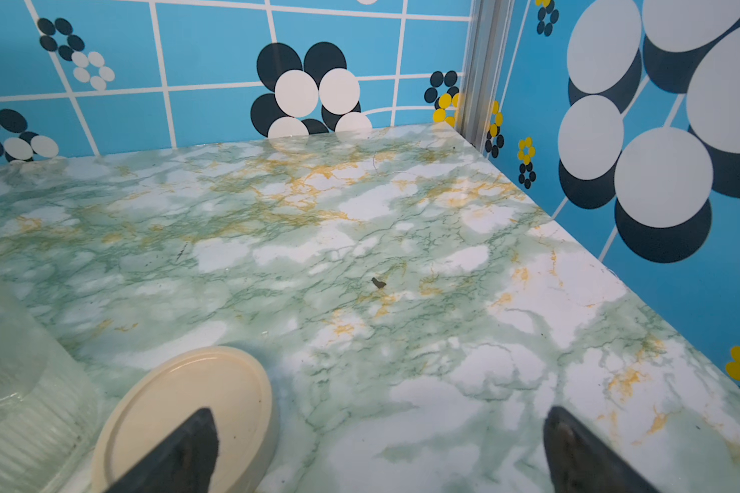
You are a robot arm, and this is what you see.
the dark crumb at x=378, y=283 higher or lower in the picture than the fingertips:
Higher.
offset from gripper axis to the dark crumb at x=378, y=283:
Right 5 millimeters, then down 62 millimeters.
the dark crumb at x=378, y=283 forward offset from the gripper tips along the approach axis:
158 millimeters.
